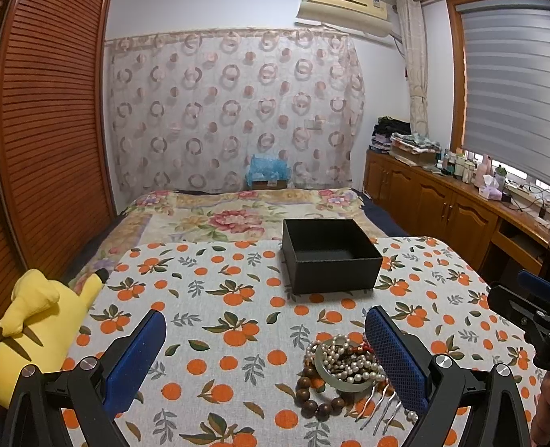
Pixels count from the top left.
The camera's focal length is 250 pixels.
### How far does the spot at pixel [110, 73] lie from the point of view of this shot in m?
1.54 m

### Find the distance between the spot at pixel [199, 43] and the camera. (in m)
1.63 m

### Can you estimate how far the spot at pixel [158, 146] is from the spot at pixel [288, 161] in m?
1.18 m

